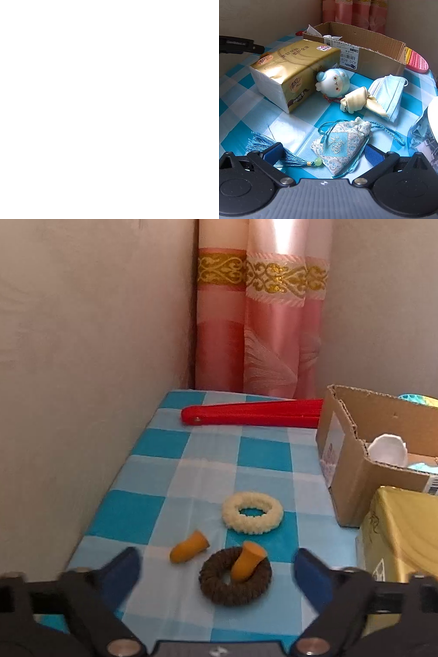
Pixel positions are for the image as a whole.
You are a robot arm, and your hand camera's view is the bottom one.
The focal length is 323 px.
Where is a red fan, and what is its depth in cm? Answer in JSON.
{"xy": [252, 414], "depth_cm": 37.9}
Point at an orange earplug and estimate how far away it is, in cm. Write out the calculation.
Location: (246, 565)
Endpoints: (239, 582), (258, 544)
Apparent size = √((258 - 239)² + (582 - 544)²) = 42 px
Actual size ≈ 2.7 cm
Distance = focal length · actual size / apparent size = 323 · 2.7 / 42 = 20.8 cm
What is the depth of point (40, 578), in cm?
17.5
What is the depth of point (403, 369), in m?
0.999
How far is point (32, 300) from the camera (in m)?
0.130
